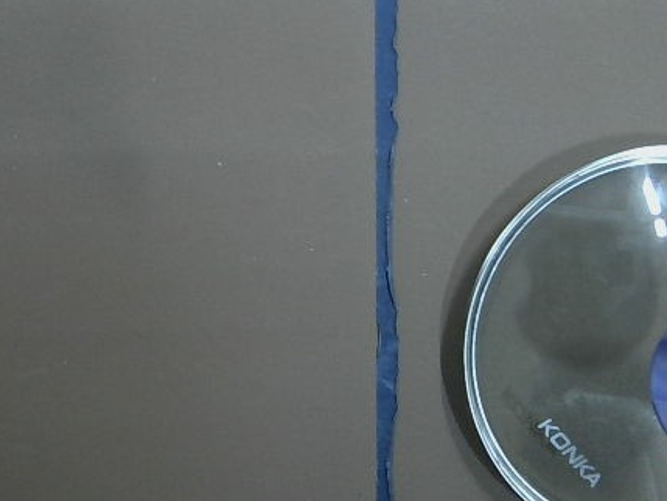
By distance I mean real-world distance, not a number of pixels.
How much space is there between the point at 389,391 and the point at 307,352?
3.9cm

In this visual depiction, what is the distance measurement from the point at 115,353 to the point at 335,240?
0.342 feet

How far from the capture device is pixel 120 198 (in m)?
0.297

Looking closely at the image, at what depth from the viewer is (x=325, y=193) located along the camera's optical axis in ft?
0.998

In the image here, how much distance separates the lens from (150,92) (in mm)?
293

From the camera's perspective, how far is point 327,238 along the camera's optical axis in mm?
307

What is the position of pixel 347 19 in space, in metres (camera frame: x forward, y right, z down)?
(0.297, 0.006, -0.096)

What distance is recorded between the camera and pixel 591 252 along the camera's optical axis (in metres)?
0.314

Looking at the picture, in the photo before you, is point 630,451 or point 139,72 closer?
point 139,72

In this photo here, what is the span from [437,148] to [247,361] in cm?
12.1

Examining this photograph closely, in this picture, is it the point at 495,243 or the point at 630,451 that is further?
the point at 630,451

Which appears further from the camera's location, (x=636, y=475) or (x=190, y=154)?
(x=636, y=475)

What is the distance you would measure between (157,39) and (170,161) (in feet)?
0.165

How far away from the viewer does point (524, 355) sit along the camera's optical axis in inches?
12.49

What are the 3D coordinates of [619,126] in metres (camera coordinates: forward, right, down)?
(0.312, 0.121, -0.053)

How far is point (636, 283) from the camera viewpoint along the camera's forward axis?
317mm

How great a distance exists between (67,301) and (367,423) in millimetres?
138

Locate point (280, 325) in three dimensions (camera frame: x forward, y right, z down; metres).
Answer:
(0.309, -0.023, 0.032)

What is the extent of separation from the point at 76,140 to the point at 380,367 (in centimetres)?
16.0

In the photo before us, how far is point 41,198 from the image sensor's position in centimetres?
29.4

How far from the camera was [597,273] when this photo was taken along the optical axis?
0.315m
